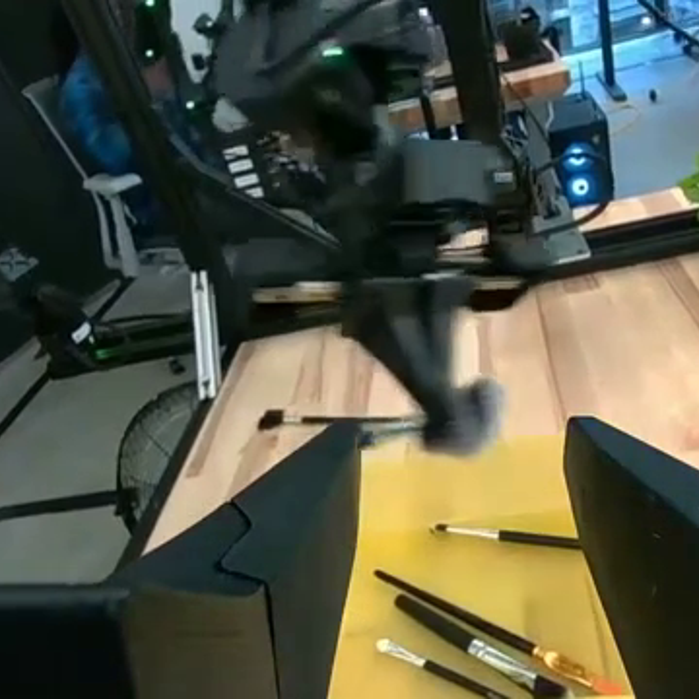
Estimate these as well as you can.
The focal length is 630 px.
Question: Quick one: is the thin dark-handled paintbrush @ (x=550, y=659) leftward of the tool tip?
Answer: No.

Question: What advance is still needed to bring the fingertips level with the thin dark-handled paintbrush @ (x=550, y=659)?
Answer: 192 millimetres more.

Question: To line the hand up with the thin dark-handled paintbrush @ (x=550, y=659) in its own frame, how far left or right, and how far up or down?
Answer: You'd move 69 millimetres to the right and 254 millimetres down.

